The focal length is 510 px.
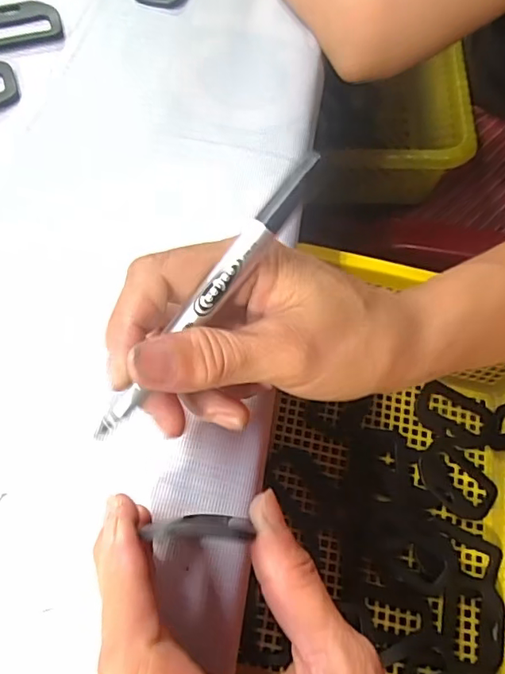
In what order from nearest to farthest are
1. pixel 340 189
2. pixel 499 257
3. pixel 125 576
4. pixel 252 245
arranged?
1. pixel 125 576
2. pixel 252 245
3. pixel 499 257
4. pixel 340 189

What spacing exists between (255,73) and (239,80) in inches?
0.48

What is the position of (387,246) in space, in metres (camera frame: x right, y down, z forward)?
(0.132, -0.090, 0.539)

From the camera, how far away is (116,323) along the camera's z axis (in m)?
0.17

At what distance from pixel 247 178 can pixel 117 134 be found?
0.09 metres

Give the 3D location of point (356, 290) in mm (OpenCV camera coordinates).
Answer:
(35, -16, 185)

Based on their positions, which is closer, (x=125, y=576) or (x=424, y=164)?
(x=125, y=576)

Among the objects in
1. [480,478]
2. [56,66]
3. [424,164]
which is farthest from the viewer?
[424,164]

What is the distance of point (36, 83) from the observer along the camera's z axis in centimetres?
31.7

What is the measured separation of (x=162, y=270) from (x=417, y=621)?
326 mm

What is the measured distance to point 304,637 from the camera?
6.08 inches

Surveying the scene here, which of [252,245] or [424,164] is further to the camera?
[424,164]

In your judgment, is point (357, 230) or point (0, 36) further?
point (357, 230)

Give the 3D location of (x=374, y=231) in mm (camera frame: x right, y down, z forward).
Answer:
(120, -105, 541)

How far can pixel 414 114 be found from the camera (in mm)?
649

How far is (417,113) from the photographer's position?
64.9 cm

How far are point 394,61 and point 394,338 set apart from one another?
0.814 ft

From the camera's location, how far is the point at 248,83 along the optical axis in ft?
1.09

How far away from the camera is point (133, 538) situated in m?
0.15

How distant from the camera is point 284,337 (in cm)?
17.2

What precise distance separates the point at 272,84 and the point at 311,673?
0.32 m

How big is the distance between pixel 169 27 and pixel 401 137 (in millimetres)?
394

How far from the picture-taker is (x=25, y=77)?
31.7 centimetres
